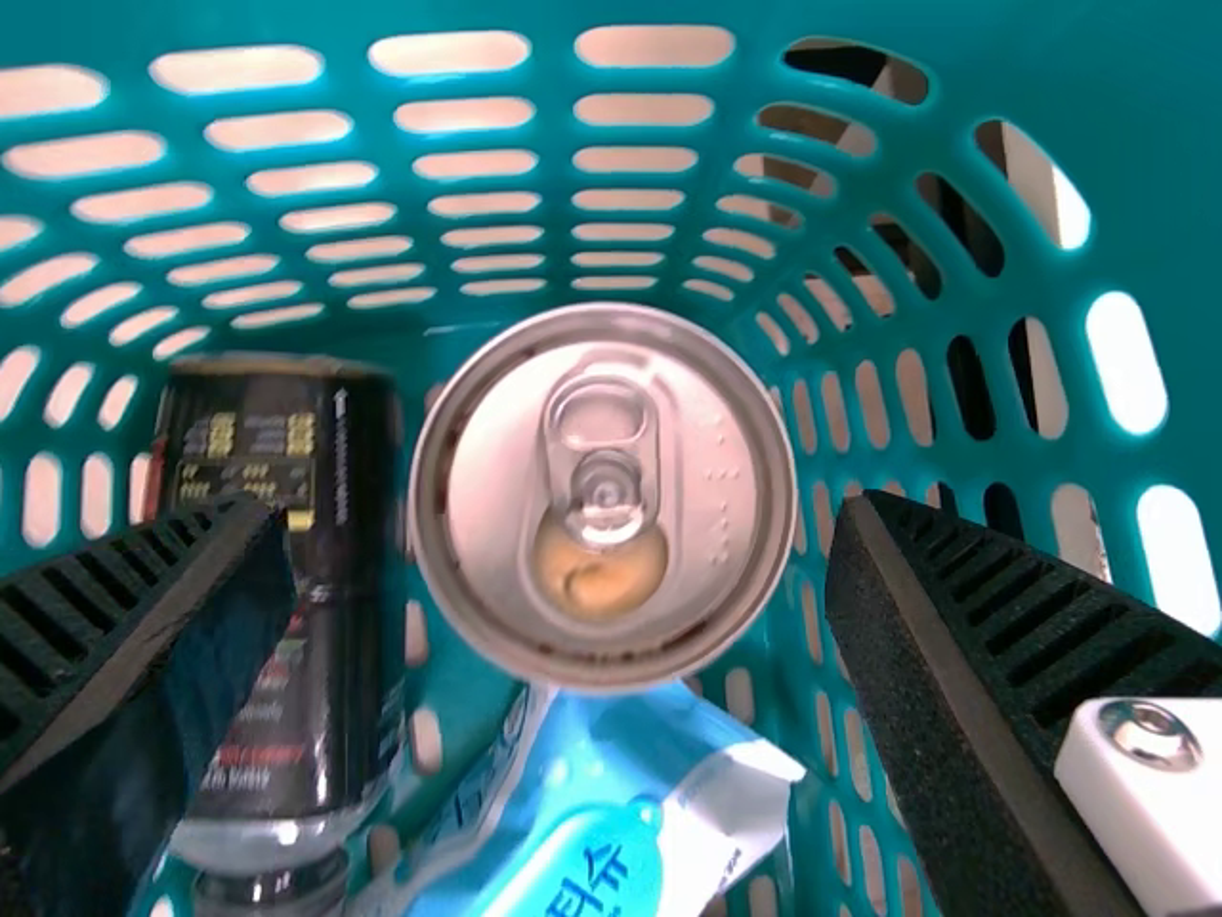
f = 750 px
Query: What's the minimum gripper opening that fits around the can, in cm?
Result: about 5.6 cm
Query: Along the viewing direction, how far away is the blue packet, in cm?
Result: about 20.0 cm
